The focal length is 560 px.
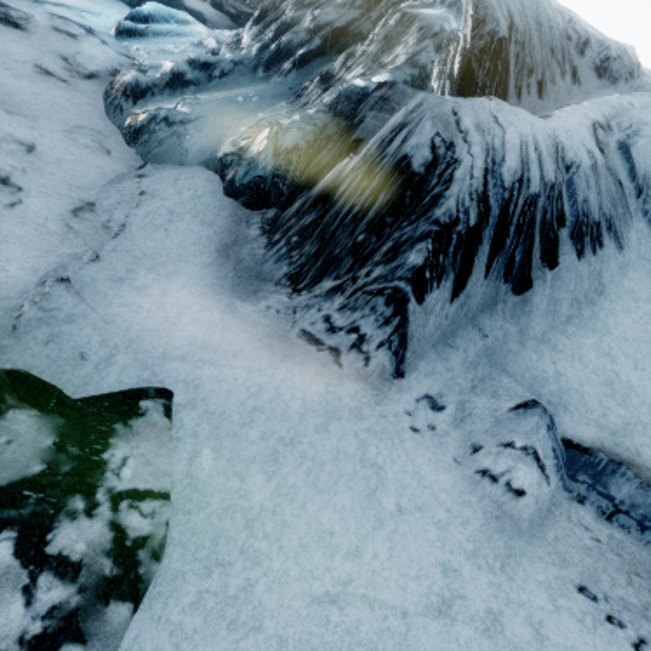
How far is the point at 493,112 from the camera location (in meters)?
5.67

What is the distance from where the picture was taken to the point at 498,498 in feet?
15.0

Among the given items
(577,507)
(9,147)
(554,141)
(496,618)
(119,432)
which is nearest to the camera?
(496,618)

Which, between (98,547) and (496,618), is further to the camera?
(496,618)

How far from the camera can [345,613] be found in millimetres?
3818

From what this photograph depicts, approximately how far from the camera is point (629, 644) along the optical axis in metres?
3.91

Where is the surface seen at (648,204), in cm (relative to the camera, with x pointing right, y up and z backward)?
(393, 153, -702)

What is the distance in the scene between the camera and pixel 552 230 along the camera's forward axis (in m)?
5.98

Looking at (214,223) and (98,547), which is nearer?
(98,547)

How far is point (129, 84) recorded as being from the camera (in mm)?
8812

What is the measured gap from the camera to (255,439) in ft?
14.8

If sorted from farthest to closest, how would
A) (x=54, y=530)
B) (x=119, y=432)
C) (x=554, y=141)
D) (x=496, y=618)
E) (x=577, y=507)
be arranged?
1. (x=554, y=141)
2. (x=577, y=507)
3. (x=119, y=432)
4. (x=496, y=618)
5. (x=54, y=530)

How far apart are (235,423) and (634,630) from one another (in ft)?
9.49

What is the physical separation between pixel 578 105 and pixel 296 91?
421cm

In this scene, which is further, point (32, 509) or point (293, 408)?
point (293, 408)

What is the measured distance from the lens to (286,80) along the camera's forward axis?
8.89 m

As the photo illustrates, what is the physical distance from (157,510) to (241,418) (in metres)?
0.96

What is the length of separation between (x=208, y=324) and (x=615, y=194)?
497cm

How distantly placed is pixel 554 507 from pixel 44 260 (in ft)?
17.4

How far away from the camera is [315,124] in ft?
23.3

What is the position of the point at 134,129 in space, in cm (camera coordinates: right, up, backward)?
(-314, 322, -856)

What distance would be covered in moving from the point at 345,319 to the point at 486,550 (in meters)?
2.16

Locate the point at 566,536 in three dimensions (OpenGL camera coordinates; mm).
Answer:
(1704, -1463, -4465)
